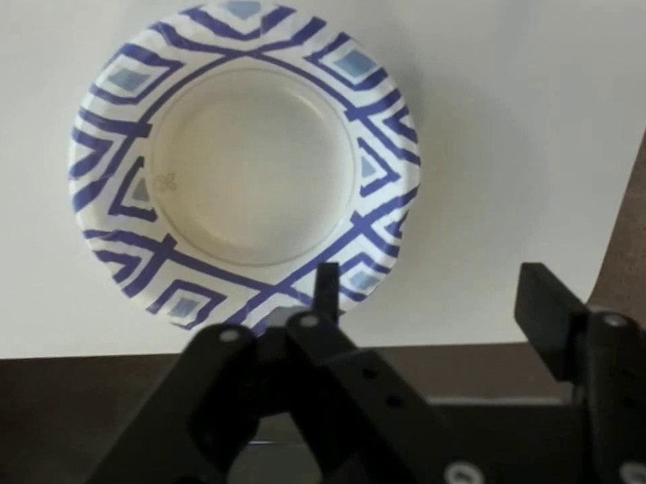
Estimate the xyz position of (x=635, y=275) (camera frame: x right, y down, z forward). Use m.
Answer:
(0.774, 0.083, 1.202)

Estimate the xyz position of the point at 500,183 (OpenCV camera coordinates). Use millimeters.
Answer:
(103, -34, 283)

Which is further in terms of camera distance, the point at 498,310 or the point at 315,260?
the point at 498,310

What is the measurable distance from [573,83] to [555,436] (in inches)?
9.27

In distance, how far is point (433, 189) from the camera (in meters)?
0.278

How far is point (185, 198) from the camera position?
257mm

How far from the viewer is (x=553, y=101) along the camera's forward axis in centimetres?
26.8

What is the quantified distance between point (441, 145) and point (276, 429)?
46.76 inches

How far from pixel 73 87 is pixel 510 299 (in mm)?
273

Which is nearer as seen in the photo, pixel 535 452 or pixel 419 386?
pixel 535 452

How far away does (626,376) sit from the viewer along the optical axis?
0.312 ft

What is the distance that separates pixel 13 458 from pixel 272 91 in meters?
1.480

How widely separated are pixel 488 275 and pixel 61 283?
0.804ft

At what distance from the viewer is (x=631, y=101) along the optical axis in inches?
10.84

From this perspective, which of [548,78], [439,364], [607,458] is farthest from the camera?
[439,364]

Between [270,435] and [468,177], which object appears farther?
[270,435]

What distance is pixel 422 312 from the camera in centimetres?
30.9

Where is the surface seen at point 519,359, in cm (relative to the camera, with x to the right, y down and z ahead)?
(53.2, 31.7, 131.8)

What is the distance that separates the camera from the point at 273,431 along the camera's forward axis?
130.6 cm

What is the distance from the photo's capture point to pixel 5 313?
0.267m

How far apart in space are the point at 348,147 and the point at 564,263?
0.536 ft

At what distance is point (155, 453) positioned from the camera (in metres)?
0.082

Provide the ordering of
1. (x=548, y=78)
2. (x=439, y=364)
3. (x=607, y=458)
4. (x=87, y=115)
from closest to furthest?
(x=607, y=458) < (x=87, y=115) < (x=548, y=78) < (x=439, y=364)
